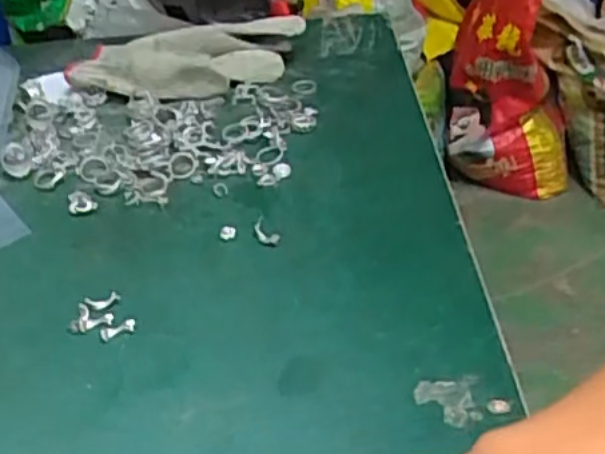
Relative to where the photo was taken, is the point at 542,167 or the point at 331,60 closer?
the point at 331,60

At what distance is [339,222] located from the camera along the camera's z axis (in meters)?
0.511

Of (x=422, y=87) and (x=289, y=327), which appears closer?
(x=289, y=327)

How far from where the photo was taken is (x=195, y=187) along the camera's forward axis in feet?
1.783

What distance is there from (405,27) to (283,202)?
44.34 inches

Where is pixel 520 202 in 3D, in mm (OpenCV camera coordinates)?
(487, -52, 1783)

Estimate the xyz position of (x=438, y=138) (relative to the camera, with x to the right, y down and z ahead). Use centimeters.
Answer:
(30.9, -20.1, 181.0)

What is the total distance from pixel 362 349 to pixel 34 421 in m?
0.180

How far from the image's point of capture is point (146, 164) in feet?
1.839

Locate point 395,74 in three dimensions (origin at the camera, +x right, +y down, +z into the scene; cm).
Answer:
(7.7, -12.8, 66.6)

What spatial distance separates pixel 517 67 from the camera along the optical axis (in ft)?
5.526

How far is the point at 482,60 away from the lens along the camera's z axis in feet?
5.424

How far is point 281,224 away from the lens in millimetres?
507

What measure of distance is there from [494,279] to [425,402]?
4.222 ft

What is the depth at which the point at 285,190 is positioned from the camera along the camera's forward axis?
54.5cm

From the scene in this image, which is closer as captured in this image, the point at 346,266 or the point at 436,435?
the point at 436,435

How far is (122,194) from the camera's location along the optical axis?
1.761 ft

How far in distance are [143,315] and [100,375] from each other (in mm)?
48

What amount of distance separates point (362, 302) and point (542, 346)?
1.187 metres

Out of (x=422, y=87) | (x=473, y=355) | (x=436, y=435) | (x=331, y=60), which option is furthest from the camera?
(x=422, y=87)

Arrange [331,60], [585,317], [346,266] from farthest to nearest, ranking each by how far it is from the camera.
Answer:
[585,317]
[331,60]
[346,266]

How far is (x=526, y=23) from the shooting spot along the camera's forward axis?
5.138ft

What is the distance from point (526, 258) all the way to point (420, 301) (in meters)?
1.294
